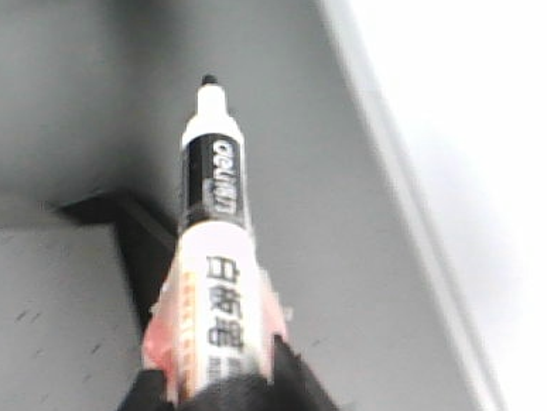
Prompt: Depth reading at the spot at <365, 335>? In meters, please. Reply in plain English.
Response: The range from the camera to the spot at <365, 335> is 1.036 m.

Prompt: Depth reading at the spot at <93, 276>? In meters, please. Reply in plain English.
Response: The range from the camera to the spot at <93, 276> is 0.820 m.

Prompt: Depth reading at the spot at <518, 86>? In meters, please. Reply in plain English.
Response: The range from the camera to the spot at <518, 86> is 0.324 m.

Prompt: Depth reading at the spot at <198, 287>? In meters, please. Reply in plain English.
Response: The range from the camera to the spot at <198, 287> is 0.127 m.

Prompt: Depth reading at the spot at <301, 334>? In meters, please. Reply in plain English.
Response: The range from the camera to the spot at <301, 334> is 1.043 m.

